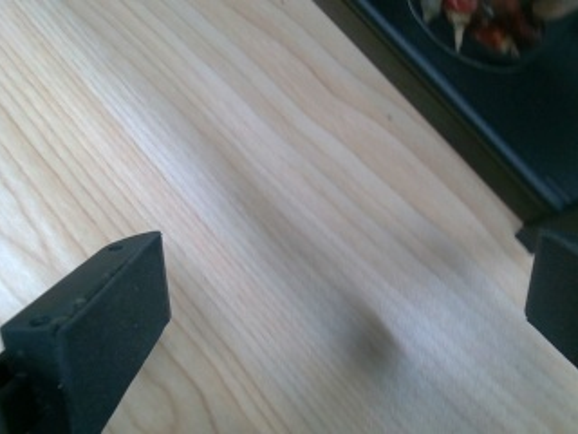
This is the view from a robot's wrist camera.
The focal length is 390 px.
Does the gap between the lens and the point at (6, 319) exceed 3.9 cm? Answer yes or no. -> Yes.
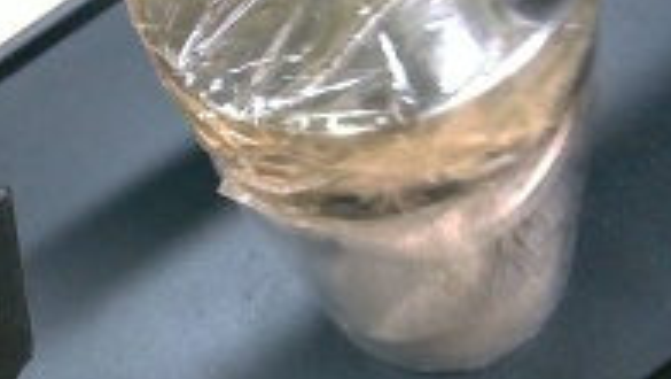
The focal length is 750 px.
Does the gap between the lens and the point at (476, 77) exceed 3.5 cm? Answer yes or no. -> Yes.
